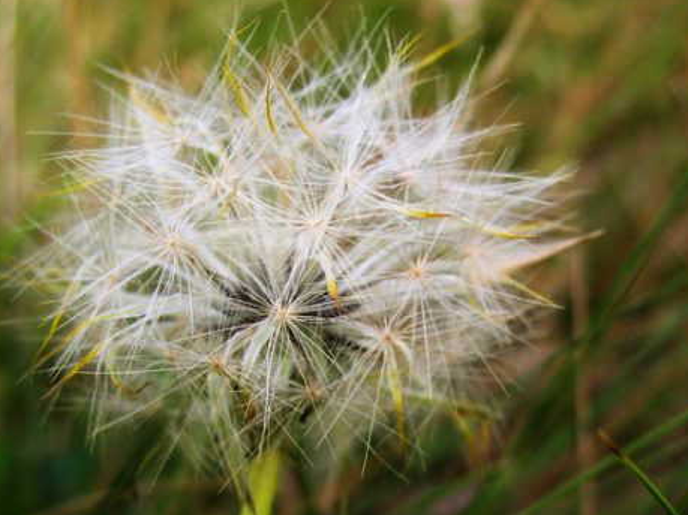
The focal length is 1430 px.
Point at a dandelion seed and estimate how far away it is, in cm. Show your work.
Position in the image: (288, 253)
Edges: (18, 276), (553, 217)
Size in pixels = sqrt((553 - 18)^2 + (276 - 217)^2) = 538 px
Real size: about 4.4 cm
Distance = focal length * real size / size in pixels = 1430 * 4.4 / 538 = 11.7 cm
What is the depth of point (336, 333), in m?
0.112
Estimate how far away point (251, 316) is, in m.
0.113
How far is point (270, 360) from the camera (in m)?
0.110
